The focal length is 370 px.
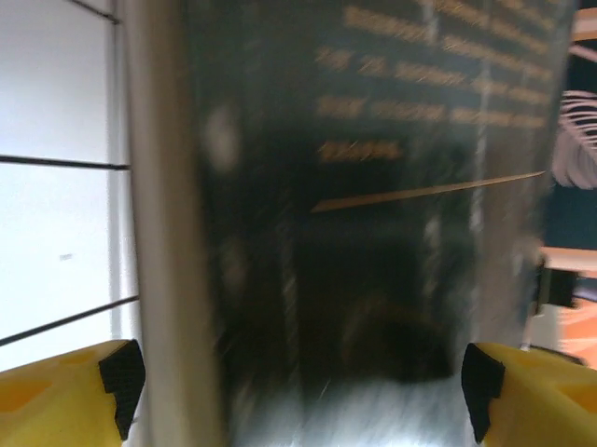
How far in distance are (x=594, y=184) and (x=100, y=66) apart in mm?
652

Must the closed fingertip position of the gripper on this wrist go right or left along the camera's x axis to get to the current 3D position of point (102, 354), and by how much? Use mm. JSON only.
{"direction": "left", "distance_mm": 44}

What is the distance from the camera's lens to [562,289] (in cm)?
22.8

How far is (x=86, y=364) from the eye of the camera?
76mm

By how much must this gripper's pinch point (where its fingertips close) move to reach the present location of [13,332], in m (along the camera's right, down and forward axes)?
(-0.161, 0.026, 0.112)

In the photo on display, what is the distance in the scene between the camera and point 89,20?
235mm

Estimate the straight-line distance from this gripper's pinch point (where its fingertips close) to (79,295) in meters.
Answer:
0.21

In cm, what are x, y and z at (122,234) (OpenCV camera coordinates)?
(-12.9, 0.6, 27.2)

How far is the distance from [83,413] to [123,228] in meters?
0.22

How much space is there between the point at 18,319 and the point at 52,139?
10.7 cm

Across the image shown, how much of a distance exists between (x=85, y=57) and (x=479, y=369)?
0.27 metres

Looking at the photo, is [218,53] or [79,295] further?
[79,295]

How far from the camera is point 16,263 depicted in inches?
8.07

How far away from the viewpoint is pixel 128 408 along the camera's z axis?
8.8cm

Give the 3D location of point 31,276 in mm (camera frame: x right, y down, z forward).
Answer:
(-155, 29, 213)

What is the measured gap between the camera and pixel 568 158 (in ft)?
1.83

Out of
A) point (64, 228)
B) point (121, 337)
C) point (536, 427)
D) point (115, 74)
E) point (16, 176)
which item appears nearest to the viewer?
point (536, 427)

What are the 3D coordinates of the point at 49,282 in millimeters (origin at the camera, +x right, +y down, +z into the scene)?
(-151, 35, 223)

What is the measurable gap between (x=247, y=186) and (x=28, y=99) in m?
0.20

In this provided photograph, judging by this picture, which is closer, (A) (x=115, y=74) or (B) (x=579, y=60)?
(A) (x=115, y=74)

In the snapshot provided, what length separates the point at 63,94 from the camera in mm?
223

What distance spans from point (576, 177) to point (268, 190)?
648 mm

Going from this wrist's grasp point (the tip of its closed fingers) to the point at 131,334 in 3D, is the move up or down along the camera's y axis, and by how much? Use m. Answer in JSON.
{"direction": "down", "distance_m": 0.051}

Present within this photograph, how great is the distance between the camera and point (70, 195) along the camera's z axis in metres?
0.23

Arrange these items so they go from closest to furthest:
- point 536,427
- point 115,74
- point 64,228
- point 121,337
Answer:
point 536,427
point 64,228
point 115,74
point 121,337

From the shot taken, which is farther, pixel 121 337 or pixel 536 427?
pixel 121 337

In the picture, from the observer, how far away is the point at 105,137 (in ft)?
0.83
